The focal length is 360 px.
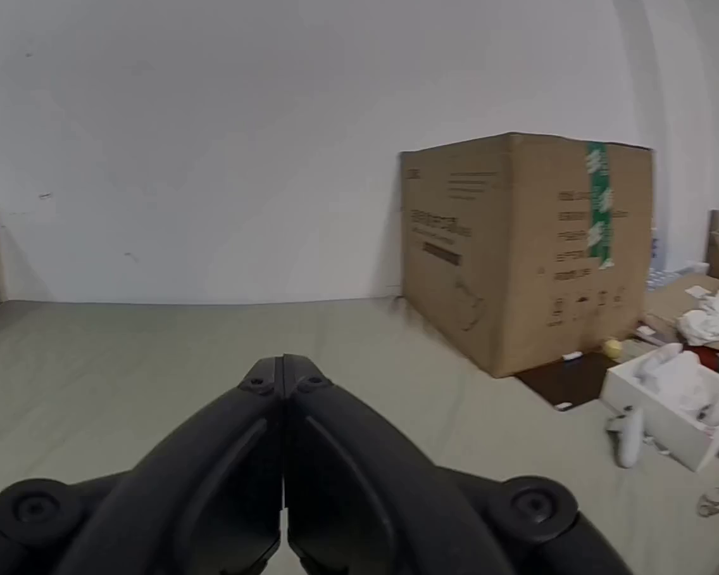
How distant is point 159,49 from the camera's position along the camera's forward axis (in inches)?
33.37

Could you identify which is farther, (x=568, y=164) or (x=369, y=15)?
(x=369, y=15)

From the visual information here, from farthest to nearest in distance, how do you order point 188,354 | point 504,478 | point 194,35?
1. point 194,35
2. point 188,354
3. point 504,478

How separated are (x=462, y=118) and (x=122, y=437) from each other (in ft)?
4.401

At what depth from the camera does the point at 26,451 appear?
0.359 metres

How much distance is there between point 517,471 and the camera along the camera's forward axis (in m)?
0.477

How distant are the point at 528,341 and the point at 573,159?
38.9 centimetres

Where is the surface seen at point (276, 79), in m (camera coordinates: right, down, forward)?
(-0.244, -0.657, 0.985)

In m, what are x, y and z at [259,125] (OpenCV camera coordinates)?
(-0.304, -0.508, 1.014)

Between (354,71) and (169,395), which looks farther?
(354,71)

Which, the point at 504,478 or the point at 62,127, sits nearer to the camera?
the point at 504,478

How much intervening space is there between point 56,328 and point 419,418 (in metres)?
0.973

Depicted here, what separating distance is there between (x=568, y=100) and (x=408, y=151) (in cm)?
84.0

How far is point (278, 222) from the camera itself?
1.119 meters

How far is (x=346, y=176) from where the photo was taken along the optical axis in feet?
3.727

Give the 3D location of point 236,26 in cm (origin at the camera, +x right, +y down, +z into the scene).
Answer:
(-36.8, -83.5, 89.5)

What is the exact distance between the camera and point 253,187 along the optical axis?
106.6cm

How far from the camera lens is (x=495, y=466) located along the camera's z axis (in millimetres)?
493

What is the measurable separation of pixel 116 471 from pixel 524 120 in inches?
62.87

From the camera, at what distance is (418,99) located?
1.121m

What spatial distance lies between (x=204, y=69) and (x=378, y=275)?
0.911m

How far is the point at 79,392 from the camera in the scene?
1.793 feet

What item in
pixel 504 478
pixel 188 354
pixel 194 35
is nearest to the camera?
pixel 504 478
